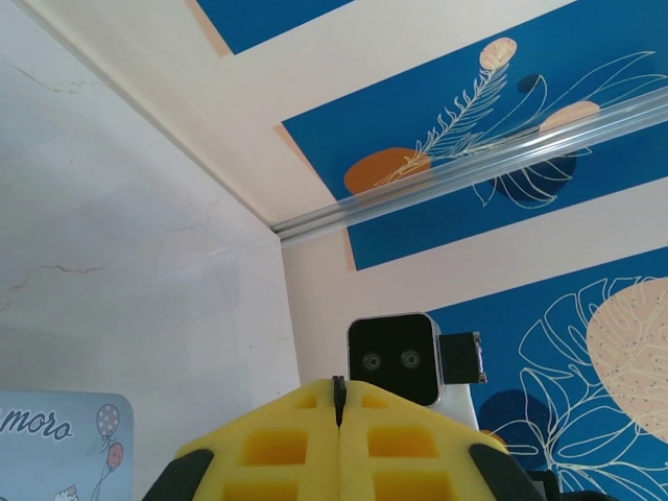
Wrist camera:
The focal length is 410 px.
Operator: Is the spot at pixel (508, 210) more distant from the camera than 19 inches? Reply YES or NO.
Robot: YES
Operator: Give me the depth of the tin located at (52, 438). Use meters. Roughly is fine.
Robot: approx. 0.20 meters
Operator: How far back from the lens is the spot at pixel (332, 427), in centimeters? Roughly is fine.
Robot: approx. 7 centimeters
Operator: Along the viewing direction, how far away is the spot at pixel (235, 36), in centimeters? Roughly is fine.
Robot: approx. 46 centimeters
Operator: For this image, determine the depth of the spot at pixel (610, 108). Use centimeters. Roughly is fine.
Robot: approx. 70 centimeters
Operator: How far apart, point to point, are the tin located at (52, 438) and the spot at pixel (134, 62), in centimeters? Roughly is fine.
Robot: approx. 42 centimeters
